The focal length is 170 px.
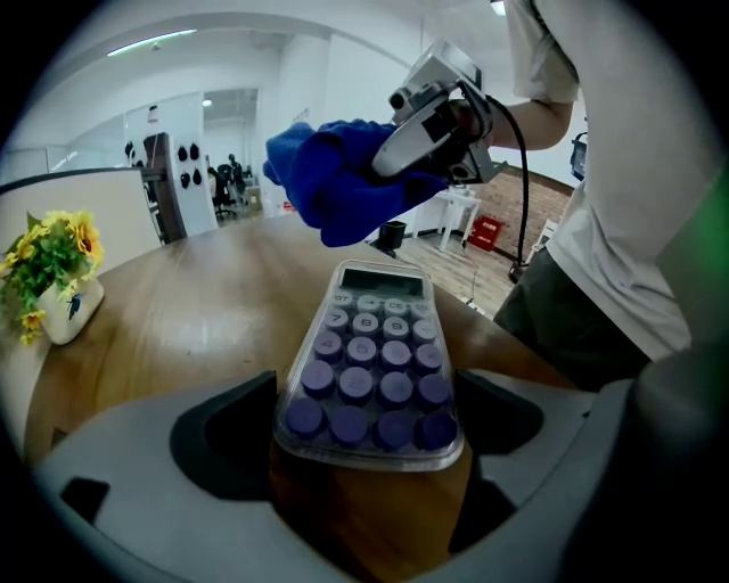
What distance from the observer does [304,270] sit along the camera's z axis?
0.20m

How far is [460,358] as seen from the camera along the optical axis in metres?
0.12

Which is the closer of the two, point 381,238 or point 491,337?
point 491,337

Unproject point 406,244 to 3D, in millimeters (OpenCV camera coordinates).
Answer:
(552, -619, 2303)

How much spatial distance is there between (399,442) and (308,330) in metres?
0.10

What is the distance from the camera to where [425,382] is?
0.07 metres

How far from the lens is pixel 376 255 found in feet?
0.84

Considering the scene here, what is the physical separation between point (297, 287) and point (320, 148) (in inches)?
5.33

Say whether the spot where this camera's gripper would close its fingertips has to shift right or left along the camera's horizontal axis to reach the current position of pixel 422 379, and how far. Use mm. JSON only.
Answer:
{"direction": "right", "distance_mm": 20}

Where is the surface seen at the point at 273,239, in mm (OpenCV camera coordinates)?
(-164, -87, 276)

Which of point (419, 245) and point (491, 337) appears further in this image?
point (419, 245)

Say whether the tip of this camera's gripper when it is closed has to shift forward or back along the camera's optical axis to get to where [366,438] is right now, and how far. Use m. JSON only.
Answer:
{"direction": "back", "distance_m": 0.051}

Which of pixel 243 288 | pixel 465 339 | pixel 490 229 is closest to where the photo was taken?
pixel 465 339

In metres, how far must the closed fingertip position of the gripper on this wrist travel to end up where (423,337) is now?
0.04

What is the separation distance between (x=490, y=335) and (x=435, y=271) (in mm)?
1759

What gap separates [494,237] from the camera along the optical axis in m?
2.40

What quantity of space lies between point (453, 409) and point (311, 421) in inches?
2.73

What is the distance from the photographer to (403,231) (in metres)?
2.08

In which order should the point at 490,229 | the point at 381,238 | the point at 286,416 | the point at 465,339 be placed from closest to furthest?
1. the point at 286,416
2. the point at 465,339
3. the point at 381,238
4. the point at 490,229

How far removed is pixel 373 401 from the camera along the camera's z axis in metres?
0.07

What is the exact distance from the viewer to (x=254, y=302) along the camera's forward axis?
15.2cm

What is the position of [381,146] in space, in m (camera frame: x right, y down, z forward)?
(0.011, -0.104, 0.104)

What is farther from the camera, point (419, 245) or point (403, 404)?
point (419, 245)

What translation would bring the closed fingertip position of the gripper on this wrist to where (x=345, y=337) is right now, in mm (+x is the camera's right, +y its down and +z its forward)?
(-22, -20, 2)

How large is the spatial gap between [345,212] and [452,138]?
13.6 centimetres

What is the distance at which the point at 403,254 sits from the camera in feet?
6.66

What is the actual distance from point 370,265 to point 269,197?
8.704 feet
